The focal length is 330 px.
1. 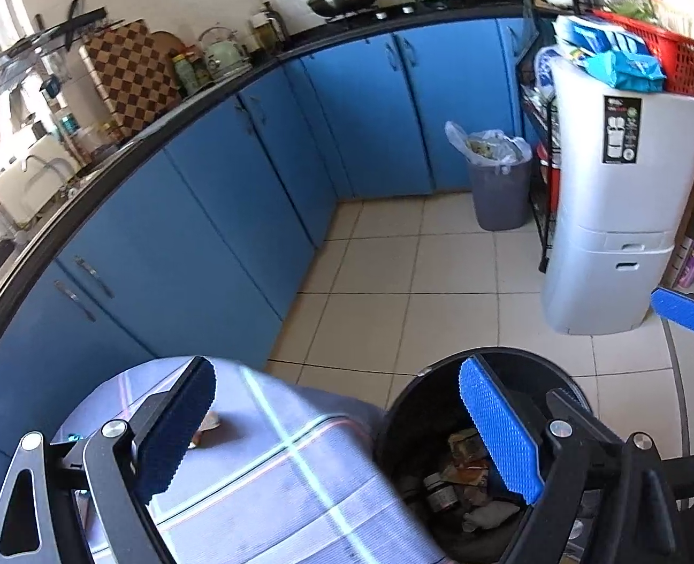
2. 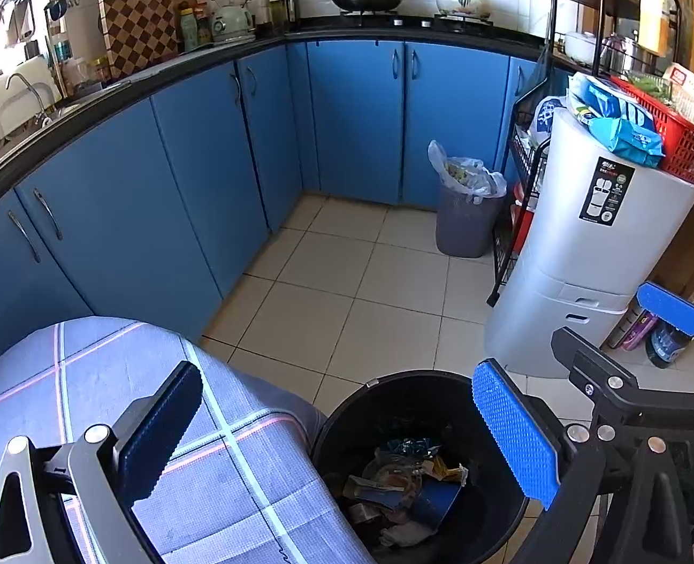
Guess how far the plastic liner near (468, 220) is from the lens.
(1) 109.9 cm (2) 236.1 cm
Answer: 1
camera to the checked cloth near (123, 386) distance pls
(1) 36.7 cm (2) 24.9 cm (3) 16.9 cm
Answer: 2
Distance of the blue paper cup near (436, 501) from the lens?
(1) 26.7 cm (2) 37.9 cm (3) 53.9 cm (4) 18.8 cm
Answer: 2
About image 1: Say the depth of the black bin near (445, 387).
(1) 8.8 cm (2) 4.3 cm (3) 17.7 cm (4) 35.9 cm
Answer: 4
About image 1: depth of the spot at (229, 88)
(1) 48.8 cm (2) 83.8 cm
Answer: 2
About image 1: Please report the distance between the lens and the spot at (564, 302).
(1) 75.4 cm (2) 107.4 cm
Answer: 1
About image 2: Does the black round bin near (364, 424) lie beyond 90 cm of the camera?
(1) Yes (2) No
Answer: 2
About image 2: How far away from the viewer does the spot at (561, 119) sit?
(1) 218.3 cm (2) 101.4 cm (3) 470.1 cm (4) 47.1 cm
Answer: 4
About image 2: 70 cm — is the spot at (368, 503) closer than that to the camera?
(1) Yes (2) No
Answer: 1
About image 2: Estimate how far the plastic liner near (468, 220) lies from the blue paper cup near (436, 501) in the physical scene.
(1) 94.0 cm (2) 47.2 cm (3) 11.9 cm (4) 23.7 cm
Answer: 1
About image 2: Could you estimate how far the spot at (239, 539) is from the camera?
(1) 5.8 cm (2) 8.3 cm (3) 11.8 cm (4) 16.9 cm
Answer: 4
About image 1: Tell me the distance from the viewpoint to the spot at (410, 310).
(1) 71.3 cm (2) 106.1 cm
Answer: 2
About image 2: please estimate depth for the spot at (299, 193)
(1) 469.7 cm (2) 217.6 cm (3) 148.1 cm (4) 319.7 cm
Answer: 3
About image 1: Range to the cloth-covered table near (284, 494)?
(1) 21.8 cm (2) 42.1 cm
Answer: 1
